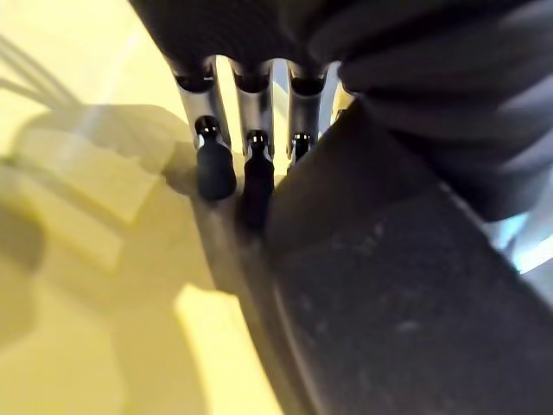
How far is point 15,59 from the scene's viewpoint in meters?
0.096

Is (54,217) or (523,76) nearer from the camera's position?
(523,76)

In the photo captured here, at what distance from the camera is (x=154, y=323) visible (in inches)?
2.79

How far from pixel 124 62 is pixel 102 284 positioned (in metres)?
0.124

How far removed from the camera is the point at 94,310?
2.62 inches

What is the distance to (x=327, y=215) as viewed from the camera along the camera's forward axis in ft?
0.165

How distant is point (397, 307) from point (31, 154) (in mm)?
111

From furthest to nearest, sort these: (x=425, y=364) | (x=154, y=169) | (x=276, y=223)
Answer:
1. (x=154, y=169)
2. (x=276, y=223)
3. (x=425, y=364)

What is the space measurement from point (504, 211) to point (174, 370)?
0.078m

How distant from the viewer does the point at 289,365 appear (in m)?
0.063

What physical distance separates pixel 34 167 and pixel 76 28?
0.083m

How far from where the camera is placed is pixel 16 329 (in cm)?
6.3

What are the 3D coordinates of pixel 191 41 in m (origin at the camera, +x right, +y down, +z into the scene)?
(-0.020, -0.041, 0.060)

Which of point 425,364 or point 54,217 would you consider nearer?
point 425,364

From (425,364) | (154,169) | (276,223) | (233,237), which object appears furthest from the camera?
(154,169)

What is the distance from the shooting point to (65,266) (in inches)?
2.83

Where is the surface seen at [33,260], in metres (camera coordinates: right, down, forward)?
(-0.066, 0.010, 0.071)

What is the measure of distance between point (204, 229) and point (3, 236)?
0.052 meters

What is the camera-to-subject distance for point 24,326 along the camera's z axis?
6.4 centimetres

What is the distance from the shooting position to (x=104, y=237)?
0.079 meters

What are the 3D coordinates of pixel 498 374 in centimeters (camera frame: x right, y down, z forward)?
(2.6, 1.9, 3.3)
